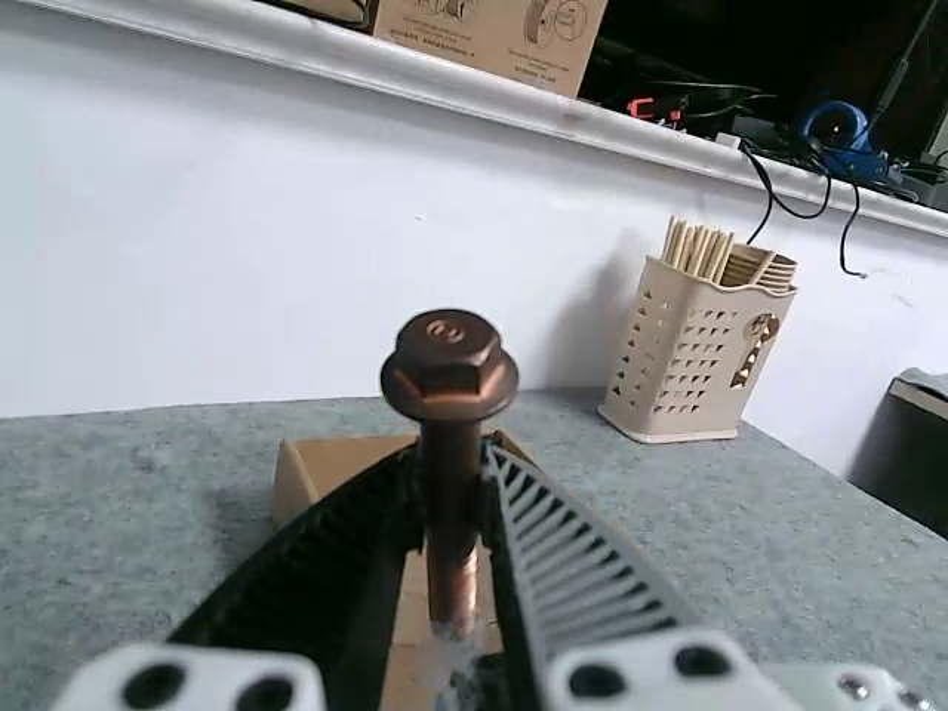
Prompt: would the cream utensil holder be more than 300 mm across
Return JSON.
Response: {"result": false}

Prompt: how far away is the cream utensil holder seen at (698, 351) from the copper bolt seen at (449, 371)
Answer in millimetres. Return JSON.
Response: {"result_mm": 568}

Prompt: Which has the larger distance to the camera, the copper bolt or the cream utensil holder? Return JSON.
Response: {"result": "cream utensil holder"}

